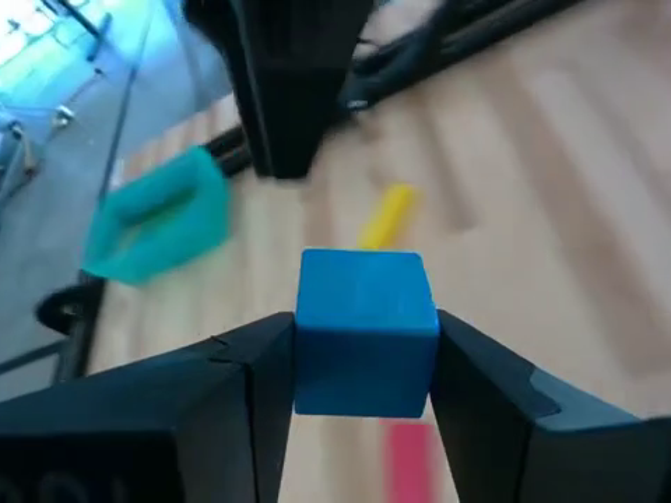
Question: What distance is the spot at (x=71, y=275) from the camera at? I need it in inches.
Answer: Its depth is about 93.7 inches.

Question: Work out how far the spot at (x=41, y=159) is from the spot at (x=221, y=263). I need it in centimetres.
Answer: Best guess: 374.9 centimetres.

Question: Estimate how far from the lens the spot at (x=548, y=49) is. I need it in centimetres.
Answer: Maybe 46.5 centimetres.

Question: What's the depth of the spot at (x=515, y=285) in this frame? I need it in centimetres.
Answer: 36.0 centimetres from the camera.

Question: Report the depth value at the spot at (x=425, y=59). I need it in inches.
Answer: 20.2 inches.

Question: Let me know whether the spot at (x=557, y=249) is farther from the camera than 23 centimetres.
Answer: yes

